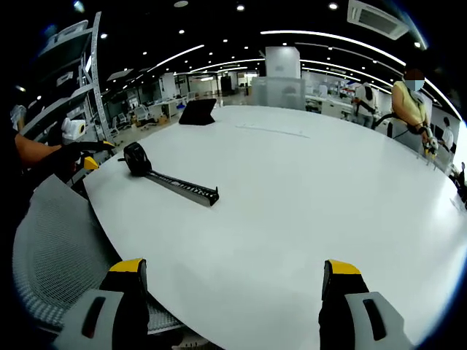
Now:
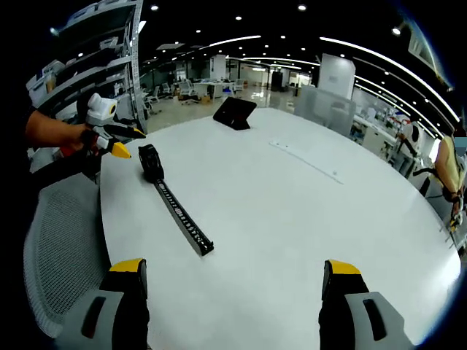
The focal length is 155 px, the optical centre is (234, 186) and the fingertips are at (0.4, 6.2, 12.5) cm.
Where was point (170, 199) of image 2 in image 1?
[164, 179]
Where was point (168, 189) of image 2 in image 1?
[160, 174]
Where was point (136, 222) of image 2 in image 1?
[134, 212]
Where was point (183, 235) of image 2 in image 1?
[182, 209]
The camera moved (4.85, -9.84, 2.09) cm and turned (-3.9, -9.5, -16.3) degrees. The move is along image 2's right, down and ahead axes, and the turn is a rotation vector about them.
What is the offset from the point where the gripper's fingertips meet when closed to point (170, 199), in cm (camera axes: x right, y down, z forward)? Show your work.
Same point in image 1: (164, 179)
Lens distortion: too large to triangulate
Depth ≈ 30.9 cm
Right of the camera ≈ -13.7 cm
Down from the camera ≈ 2.9 cm
Offset = (right, down, depth) − fingertips = (-13.7, 2.9, 30.9) − (0.4, 6.2, 12.5) = (-14.1, -3.3, 18.4) cm
Between the fingers? no
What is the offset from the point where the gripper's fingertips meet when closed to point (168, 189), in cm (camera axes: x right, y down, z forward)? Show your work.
Same point in image 1: (160, 174)
Lens distortion: too large to triangulate
Depth ≈ 32.7 cm
Right of the camera ≈ -15.1 cm
Down from the camera ≈ 0.9 cm
Offset = (right, down, depth) − fingertips = (-15.1, 0.9, 32.7) − (0.4, 6.2, 12.5) = (-15.5, -5.3, 20.2) cm
Between the fingers? no
